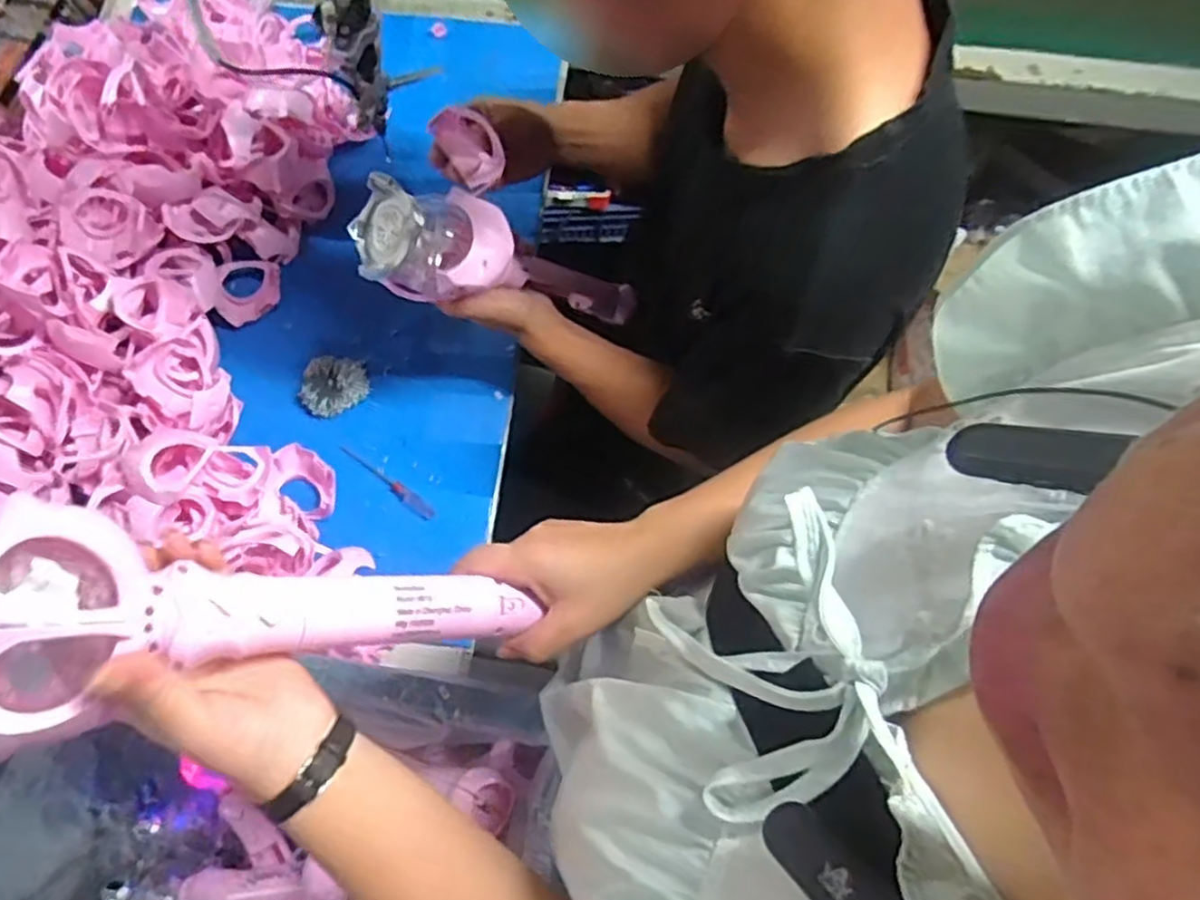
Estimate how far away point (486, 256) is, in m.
0.63
